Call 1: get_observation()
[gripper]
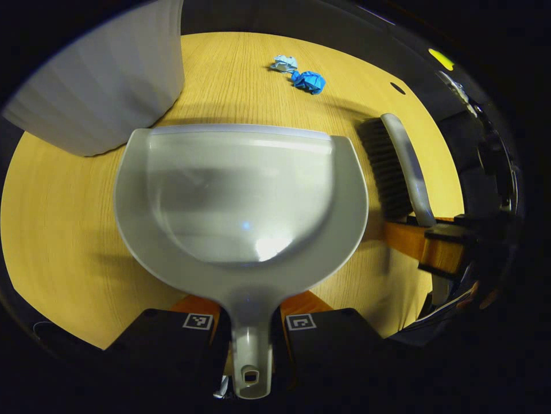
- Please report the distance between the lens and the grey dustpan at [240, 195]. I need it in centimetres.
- 15.0 cm
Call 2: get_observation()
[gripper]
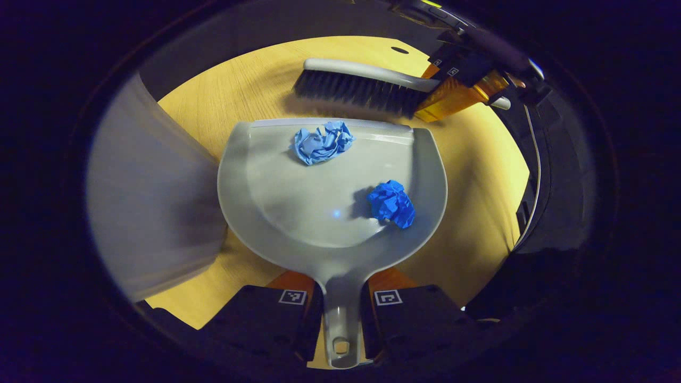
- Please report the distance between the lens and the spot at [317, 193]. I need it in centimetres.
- 15.6 cm
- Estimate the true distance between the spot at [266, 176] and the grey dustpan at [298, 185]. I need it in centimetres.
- 3.3 cm
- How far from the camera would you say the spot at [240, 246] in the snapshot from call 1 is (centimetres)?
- 14.5 cm
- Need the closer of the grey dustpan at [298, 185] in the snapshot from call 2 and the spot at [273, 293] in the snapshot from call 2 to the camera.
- the spot at [273, 293] in the snapshot from call 2
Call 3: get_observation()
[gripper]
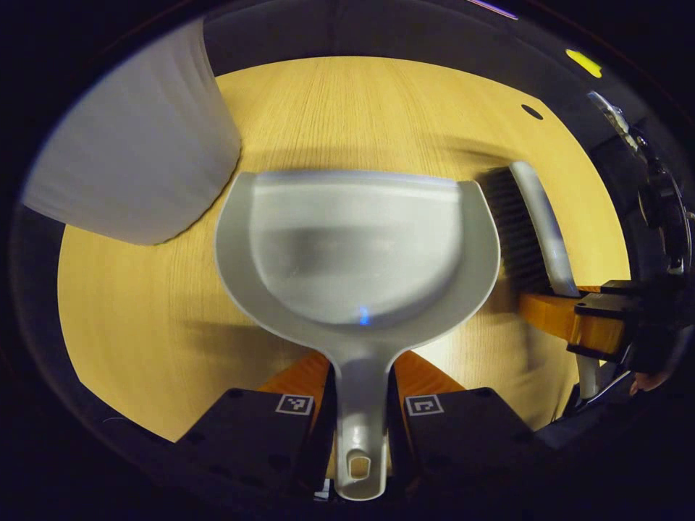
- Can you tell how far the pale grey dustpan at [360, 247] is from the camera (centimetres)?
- 16.0 cm
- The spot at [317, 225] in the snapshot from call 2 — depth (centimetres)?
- 15.2 cm
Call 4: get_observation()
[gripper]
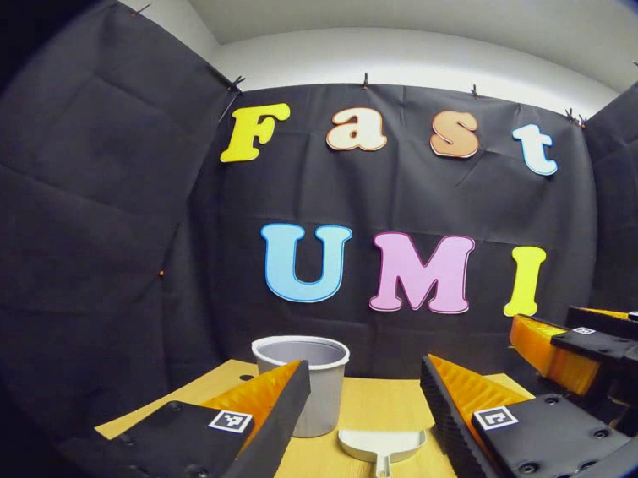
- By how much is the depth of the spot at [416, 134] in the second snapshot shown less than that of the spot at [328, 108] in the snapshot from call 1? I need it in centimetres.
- 4.5 cm
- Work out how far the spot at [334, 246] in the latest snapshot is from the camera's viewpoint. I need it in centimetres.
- 101.3 cm
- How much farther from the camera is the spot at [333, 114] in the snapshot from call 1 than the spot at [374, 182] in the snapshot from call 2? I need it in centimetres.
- 4.8 cm
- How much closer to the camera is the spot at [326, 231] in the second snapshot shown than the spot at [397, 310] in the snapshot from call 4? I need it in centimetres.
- 77.5 cm
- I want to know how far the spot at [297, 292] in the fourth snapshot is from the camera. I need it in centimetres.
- 100.9 cm
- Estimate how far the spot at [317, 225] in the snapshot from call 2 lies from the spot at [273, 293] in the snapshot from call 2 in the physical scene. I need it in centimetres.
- 8.6 cm
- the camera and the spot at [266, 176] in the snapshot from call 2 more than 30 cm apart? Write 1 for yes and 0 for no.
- 0
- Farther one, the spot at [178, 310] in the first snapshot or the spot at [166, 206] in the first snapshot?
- the spot at [166, 206] in the first snapshot
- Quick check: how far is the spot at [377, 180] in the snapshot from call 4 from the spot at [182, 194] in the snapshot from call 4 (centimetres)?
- 79.3 cm
